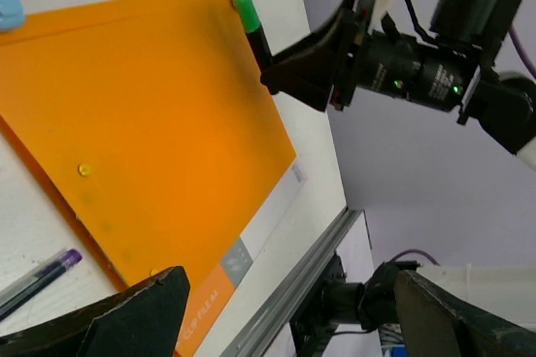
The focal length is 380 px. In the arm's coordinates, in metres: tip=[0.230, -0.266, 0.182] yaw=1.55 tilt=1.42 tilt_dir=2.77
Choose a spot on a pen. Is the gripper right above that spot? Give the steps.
Pen: pixel (52, 269)
Where the gripper would land: (35, 298)
Error right in the picture: about 0.005 m
Error up in the picture: about 0.017 m
Picture right, in the arm's axes = (cos(yaw), sin(yaw)) = (cos(1.55), sin(1.55)) = (0.021, 1.000)
Picture up, in the arm's axes = (-sin(yaw), cos(yaw)) = (-1.000, 0.021)
Move = error right * picture right + error up * picture up = 0.005 * (0.021, 1.000) + 0.017 * (-1.000, 0.021) = (-0.017, 0.005) m
Target = tip + move = (0.230, -0.266) + (-0.017, 0.005) = (0.213, -0.261) m
Distance to move = sqrt((-0.017)^2 + 0.005^2) = 0.018 m
Lined up (within 0.02 m)? 0.018 < 0.02, so yes
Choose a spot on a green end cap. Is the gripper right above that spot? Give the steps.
Green end cap: pixel (251, 17)
Where the gripper would land: (35, 298)
Error right in the picture: about 0.136 m
Error up in the picture: about 0.318 m
Picture right, in the arm's axes = (cos(yaw), sin(yaw)) = (cos(1.55), sin(1.55)) = (0.021, 1.000)
Picture up, in the arm's axes = (-sin(yaw), cos(yaw)) = (-1.000, 0.021)
Move = error right * picture right + error up * picture up = 0.136 * (0.021, 1.000) + 0.318 * (-1.000, 0.021) = (-0.315, 0.143) m
Target = tip + move = (0.230, -0.266) + (-0.315, 0.143) = (-0.085, -0.123) m
Distance to move = sqrt((-0.315)^2 + 0.143^2) = 0.346 m
Lined up (within 0.02 m)? 0.346 >= 0.02, so no
